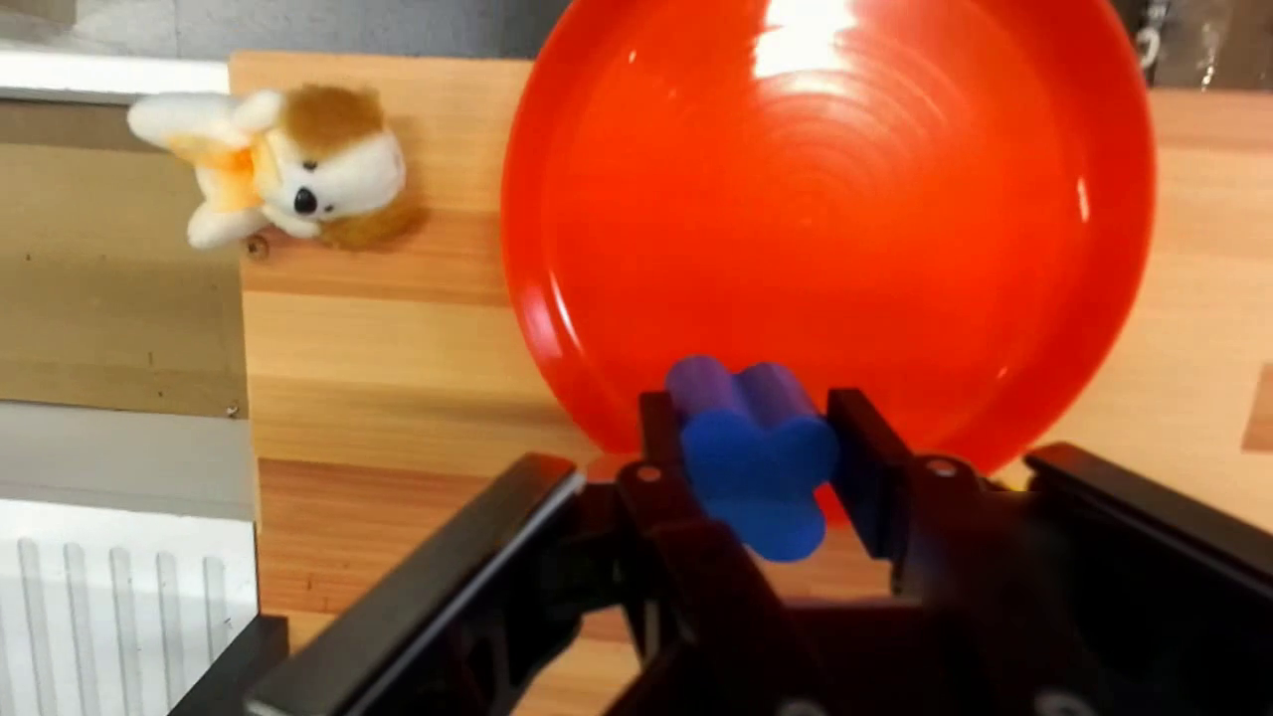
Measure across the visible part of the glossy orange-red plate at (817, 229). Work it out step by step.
Real span ≈ 18.0 cm
Edges: (501, 237), (1150, 237)
Span in the image = 1150 − 501 = 649 px
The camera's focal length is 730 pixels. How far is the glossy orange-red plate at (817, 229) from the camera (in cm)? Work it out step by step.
Depth = focal length × real span ÷ span in the image = 730 × 18.0 ÷ 649 = 20.2 cm
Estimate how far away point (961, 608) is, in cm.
8.8
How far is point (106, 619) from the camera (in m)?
0.278
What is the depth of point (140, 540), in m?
0.262
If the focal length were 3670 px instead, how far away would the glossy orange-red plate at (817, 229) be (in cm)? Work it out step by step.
Depth = focal length × real span ÷ span in the image = 3670 × 18.0 ÷ 649 = 101.8 cm
